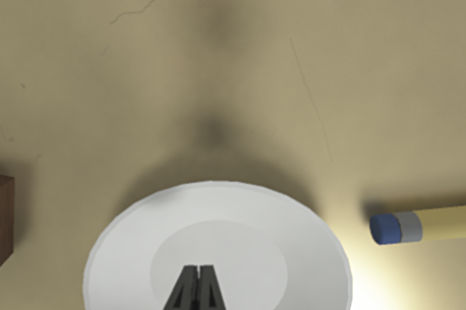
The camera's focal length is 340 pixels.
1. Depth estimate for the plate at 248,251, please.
19.4 cm.
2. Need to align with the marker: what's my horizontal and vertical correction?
Right: 11.8 cm; up: 0.9 cm.
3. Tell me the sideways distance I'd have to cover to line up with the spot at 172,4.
Left: 1.2 cm.
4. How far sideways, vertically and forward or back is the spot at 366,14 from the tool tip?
Right: 7.7 cm; up: 11.2 cm; forward: 4.4 cm.
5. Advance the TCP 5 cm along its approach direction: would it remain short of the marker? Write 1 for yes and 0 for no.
0
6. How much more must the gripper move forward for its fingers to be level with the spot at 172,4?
4.5 cm.
